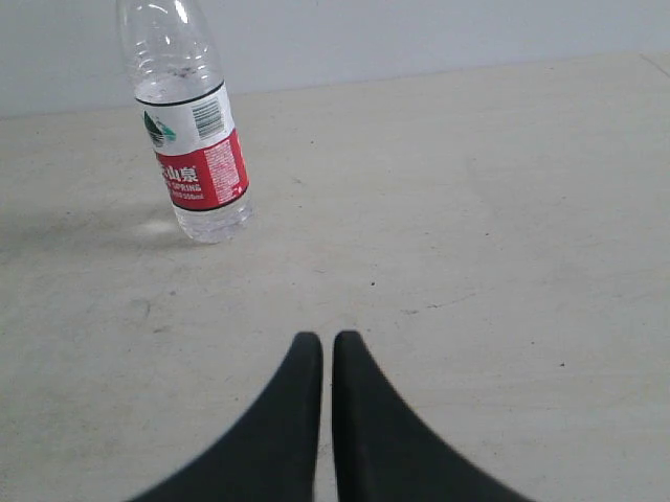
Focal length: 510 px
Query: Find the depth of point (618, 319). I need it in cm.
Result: approx. 31.9 cm
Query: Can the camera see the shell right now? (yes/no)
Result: no
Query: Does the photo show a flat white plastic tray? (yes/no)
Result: no
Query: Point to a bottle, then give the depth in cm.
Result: (194, 157), 37.6 cm
